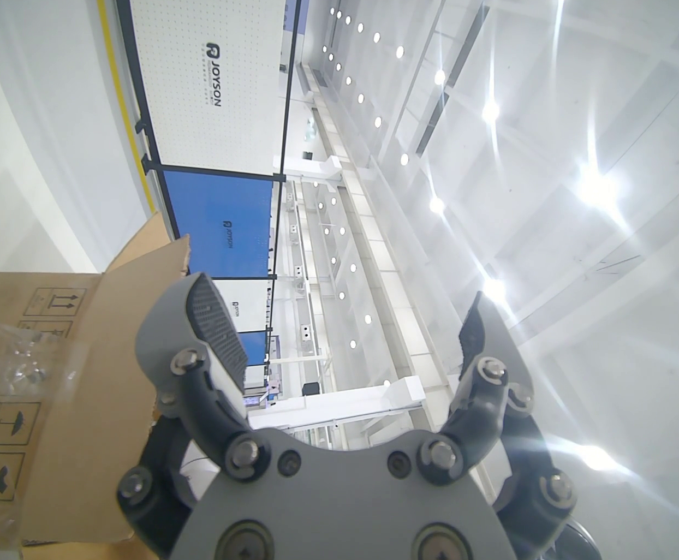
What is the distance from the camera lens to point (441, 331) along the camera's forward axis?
5.399 m

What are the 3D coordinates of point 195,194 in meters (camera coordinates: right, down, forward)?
(-1.364, -0.815, 2.450)

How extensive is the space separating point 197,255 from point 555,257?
485.2 cm

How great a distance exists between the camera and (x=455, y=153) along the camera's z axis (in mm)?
4995

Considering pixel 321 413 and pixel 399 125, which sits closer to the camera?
pixel 321 413

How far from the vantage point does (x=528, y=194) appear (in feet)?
12.756

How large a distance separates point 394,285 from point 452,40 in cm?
500.1

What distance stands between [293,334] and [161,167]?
5.173 m

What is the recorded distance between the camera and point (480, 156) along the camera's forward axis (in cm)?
456.3

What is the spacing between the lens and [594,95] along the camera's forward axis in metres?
2.950

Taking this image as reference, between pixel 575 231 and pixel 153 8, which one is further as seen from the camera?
pixel 575 231

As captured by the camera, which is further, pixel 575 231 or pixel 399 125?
pixel 399 125

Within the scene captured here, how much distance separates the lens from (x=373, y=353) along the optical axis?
20.346 feet

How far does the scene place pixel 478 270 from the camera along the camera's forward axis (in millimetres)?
4695

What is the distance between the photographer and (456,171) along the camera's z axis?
503.7 cm

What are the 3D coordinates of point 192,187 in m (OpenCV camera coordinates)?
(-1.358, -0.857, 2.391)

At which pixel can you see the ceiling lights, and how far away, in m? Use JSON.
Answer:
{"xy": [491, 108], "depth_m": 4.239}

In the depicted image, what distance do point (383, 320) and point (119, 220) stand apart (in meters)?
5.375
